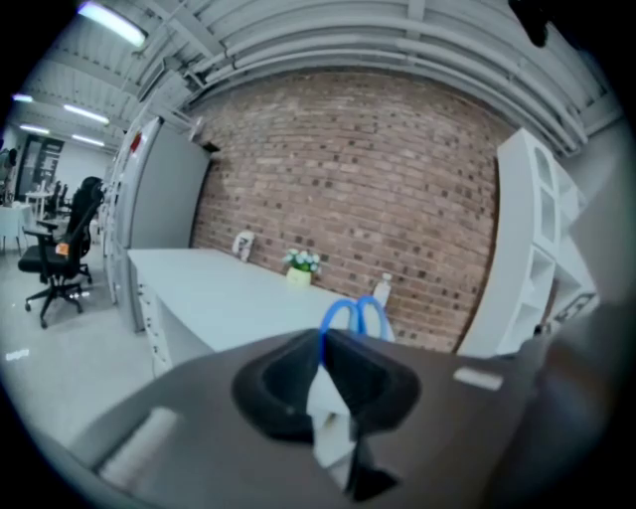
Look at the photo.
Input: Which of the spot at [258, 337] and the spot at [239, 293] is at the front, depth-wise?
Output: The spot at [258, 337]
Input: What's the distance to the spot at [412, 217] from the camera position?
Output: 70.2 cm
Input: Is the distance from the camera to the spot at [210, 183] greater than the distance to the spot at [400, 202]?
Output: Yes
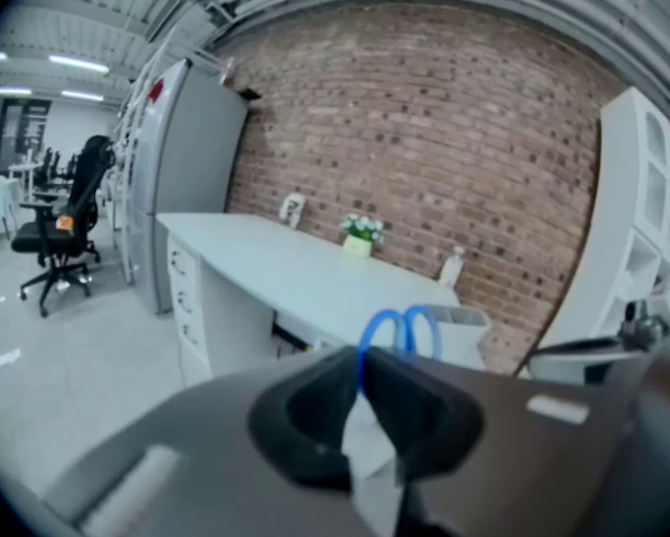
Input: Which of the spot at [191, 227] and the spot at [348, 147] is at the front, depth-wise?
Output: The spot at [191, 227]
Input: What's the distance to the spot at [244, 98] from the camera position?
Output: 92.1 cm
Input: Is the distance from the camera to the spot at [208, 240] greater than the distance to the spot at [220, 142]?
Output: No
